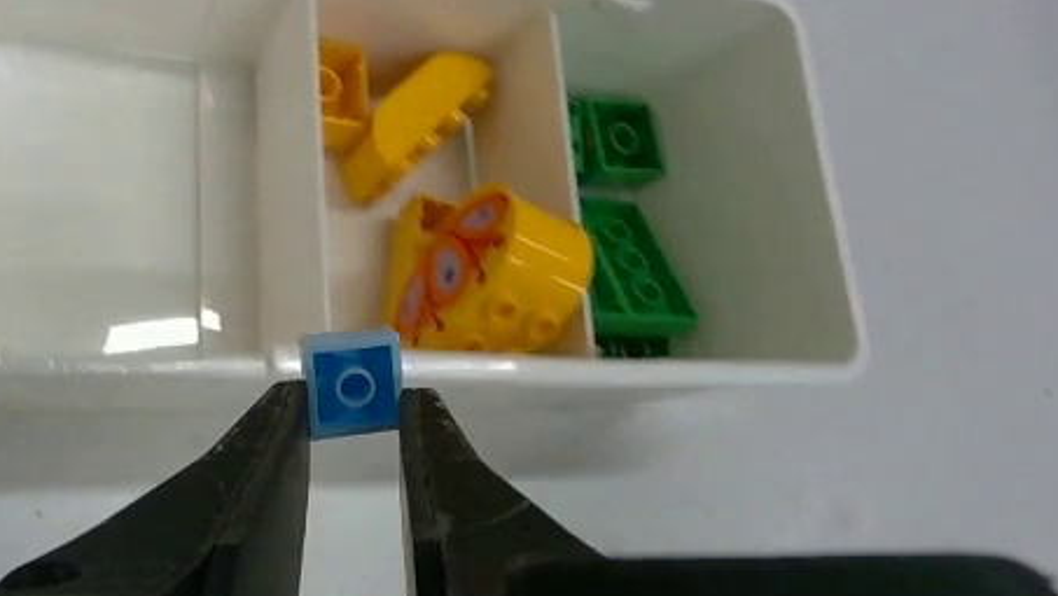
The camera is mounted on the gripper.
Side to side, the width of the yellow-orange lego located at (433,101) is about 0.024 m.
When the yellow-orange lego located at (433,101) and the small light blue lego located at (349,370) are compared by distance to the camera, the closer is the small light blue lego.
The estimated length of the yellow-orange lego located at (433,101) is 0.066 m.
